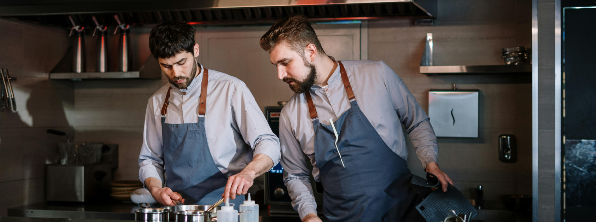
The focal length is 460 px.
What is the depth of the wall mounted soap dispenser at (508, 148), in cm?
303.7
